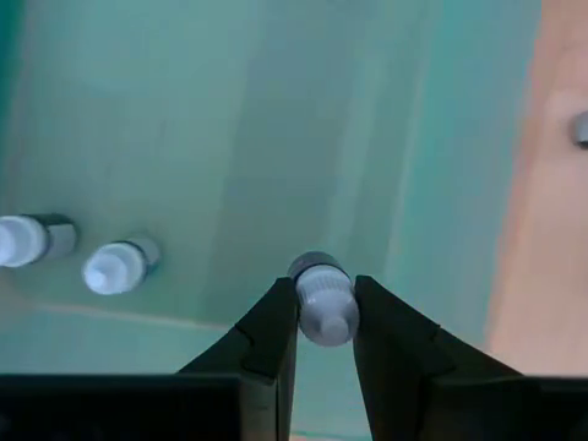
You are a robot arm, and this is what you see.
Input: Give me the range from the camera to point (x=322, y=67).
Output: 17.6 centimeters.
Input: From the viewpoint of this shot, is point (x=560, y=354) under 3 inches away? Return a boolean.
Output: False
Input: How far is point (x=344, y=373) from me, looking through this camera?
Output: 18.3 centimeters.
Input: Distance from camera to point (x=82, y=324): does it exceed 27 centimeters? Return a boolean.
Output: False
